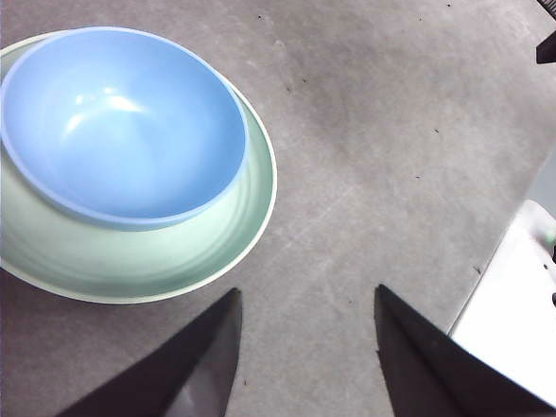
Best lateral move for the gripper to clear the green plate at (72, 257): right.
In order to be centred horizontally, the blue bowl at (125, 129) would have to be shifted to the right.
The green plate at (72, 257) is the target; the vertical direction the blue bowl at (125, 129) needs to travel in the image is down.
